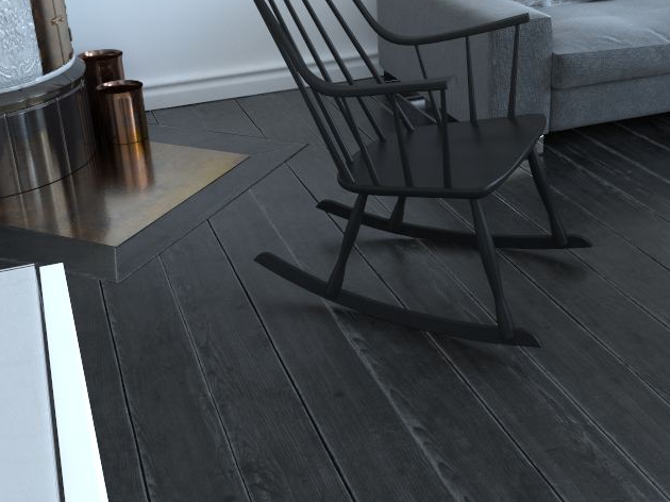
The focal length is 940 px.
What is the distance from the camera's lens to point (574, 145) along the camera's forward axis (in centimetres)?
322

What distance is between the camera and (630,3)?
343cm

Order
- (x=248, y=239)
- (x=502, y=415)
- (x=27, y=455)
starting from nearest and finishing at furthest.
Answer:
(x=502, y=415) → (x=248, y=239) → (x=27, y=455)

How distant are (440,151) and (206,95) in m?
1.83

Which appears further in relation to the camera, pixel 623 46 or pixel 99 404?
pixel 623 46

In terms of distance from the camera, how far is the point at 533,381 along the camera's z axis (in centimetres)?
202

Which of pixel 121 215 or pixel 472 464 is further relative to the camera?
pixel 121 215

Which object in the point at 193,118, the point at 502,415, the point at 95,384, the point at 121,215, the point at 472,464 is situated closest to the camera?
the point at 472,464

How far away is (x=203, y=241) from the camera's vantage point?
2701 mm

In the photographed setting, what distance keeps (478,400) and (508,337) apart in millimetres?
186

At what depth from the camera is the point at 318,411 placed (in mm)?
1967

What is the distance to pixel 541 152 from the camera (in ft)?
10.3

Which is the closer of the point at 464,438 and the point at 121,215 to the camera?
the point at 464,438

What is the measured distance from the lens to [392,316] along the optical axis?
225 centimetres

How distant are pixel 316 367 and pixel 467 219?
2.75 ft

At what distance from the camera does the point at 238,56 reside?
3842 millimetres

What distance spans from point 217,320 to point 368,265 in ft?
1.48

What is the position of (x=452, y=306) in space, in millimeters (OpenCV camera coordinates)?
(289, 136, 2306)

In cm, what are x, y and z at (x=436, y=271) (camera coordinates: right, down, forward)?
(27, 5, 247)

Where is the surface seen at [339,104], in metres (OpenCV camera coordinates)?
(0.01, -0.37, 2.36)

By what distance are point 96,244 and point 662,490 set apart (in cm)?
170

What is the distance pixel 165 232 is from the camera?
9.09 ft

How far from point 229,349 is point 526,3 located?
189 centimetres
